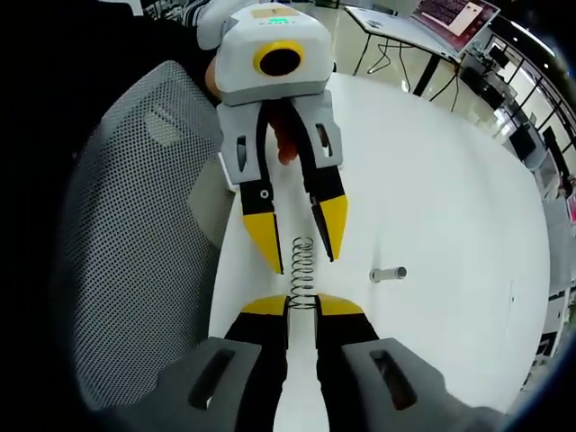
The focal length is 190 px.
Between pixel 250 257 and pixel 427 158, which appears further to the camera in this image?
pixel 427 158

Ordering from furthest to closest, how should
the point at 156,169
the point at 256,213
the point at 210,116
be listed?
the point at 210,116 → the point at 156,169 → the point at 256,213

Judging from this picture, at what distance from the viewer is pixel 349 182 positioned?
0.244 m

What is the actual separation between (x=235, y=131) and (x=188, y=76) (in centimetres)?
13.0

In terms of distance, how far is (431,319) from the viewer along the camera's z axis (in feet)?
0.575

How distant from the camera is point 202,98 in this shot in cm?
18.2

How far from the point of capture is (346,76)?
0.347 meters

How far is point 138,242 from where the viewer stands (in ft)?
0.455

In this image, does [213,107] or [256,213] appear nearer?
[256,213]

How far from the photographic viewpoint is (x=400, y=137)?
28.1cm

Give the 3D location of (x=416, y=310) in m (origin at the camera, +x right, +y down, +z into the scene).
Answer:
(0.154, 0.123, 0.182)

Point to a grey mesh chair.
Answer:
(135, 226)

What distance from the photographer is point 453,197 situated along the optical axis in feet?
0.793

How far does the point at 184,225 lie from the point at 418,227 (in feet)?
0.977

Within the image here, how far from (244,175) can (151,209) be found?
115mm

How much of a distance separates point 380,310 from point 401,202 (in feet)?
0.475

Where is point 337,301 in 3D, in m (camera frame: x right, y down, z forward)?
(0.024, 0.049, 0.098)

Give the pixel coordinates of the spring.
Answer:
(303, 261)

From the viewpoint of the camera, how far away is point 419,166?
260 millimetres
